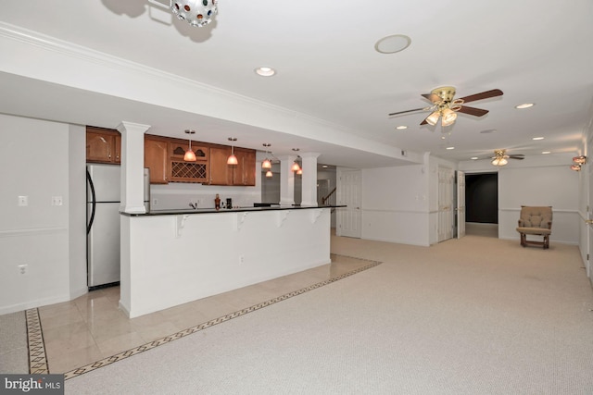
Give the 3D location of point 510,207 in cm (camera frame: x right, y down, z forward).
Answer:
(661, 31, 891)

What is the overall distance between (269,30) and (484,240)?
9.13 meters

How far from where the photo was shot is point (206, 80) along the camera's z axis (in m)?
2.97

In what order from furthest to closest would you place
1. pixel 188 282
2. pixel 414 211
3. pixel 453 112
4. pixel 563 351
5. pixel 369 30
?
pixel 414 211, pixel 188 282, pixel 453 112, pixel 563 351, pixel 369 30

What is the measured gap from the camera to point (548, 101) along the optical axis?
142 inches

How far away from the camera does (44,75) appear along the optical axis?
222 centimetres

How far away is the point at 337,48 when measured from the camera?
2.35m

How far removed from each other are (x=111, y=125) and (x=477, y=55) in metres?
3.99

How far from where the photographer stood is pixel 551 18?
1943 mm

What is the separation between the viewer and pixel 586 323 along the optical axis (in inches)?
120

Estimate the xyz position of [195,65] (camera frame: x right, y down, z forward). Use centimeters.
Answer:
(-92, -121, 264)

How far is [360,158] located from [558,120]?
3410 millimetres

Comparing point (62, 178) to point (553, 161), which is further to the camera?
point (553, 161)

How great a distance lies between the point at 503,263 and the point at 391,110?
422 cm

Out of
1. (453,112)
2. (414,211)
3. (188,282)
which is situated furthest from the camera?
(414,211)

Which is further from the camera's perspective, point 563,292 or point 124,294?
point 563,292

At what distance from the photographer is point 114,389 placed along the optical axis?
201 centimetres

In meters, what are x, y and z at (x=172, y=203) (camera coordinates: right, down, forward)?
(-2.28, 0.12, 5.34)

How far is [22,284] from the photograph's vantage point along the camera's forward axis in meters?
3.46

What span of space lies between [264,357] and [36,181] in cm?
351

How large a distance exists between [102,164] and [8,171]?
101 cm

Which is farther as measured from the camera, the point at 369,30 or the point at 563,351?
the point at 563,351

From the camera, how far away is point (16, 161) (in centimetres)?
343
